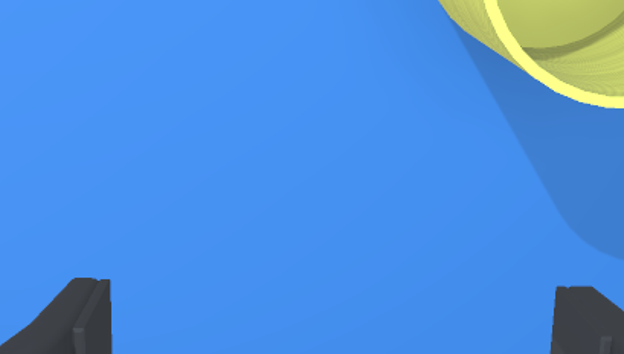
(1) Give me the direct distance from point (x=595, y=116) to point (x=85, y=42). Answer in centimetres. No need to be exact. Leave out the unit.
Solution: 19
(2) How far do you reckon point (x=278, y=158) is from point (x=6, y=189), in centimetres? No need to be exact. Leave out the unit.
Solution: 10
(3) What's the depth of point (x=85, y=42) in this frame, in centimetres? No need to be exact. Leave out the unit.
Solution: 31
(4) does point (x=595, y=116) sit further than 19 cm away from the lens
Solution: yes
